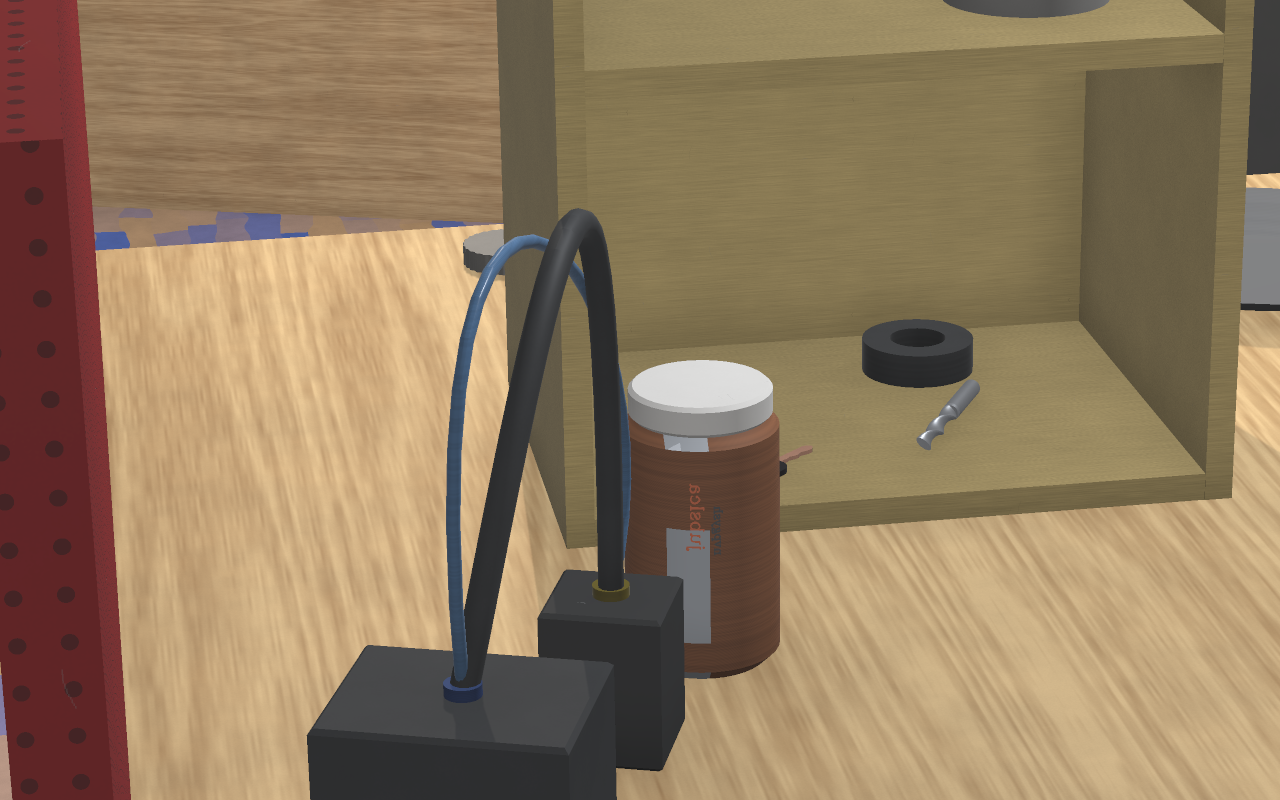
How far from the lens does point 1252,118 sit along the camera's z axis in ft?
12.144

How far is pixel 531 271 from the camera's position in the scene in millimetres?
1919

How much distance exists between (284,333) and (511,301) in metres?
0.200

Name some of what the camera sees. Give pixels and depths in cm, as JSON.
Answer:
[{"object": "jar", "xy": [709, 506], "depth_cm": 165.8}]

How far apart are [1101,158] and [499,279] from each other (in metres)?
0.418

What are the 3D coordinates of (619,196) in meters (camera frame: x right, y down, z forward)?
(-0.012, -0.117, 2.049)

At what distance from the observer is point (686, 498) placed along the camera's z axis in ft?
5.438

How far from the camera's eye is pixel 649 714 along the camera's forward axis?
62.75 inches

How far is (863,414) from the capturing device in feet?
6.499

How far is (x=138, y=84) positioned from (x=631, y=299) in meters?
2.563

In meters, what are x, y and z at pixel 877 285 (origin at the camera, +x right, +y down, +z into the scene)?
(0.140, -0.067, 2.093)

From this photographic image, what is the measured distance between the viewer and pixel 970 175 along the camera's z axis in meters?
2.079

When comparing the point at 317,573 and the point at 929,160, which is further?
the point at 929,160

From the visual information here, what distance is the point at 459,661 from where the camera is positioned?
4.371 ft

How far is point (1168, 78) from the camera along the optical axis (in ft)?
6.255

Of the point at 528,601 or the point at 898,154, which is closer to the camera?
the point at 528,601

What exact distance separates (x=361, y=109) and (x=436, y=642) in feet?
9.196

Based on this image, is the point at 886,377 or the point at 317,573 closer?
the point at 317,573
